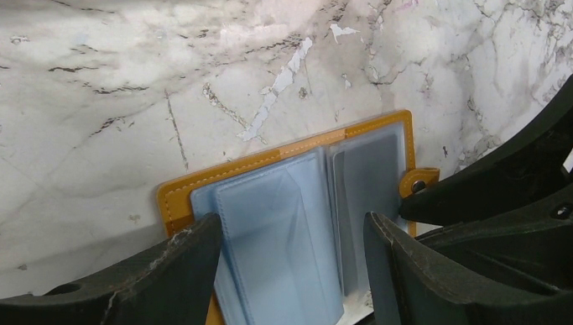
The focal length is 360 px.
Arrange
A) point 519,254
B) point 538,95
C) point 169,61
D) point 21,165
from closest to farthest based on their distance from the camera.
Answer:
1. point 21,165
2. point 169,61
3. point 519,254
4. point 538,95

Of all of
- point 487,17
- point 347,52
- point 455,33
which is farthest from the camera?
point 487,17

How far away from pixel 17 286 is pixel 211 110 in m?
0.090

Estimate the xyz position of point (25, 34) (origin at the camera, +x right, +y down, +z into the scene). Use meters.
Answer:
(-0.079, -0.039, 0.116)

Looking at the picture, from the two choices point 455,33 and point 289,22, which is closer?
point 289,22

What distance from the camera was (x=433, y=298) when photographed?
0.220ft

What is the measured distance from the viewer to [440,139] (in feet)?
0.837

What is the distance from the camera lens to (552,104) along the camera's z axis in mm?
185

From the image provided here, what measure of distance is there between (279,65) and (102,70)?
0.242ft

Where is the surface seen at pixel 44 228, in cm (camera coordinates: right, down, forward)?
(-8.0, 2.2, 12.5)

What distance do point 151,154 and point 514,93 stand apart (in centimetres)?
31.7

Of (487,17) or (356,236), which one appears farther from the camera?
(487,17)

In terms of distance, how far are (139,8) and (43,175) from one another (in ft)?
0.216

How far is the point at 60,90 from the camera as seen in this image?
0.403ft

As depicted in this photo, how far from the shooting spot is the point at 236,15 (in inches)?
6.08

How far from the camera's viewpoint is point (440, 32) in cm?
23.9

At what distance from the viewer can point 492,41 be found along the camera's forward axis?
0.927 ft

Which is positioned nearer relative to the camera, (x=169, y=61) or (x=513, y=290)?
(x=513, y=290)

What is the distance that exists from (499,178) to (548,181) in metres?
0.026

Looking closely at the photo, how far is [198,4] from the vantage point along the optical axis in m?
0.145

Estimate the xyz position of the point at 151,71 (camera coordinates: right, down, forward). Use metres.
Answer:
(-0.050, -0.033, 0.138)

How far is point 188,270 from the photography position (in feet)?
0.344

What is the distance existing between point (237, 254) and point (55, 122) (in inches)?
3.28
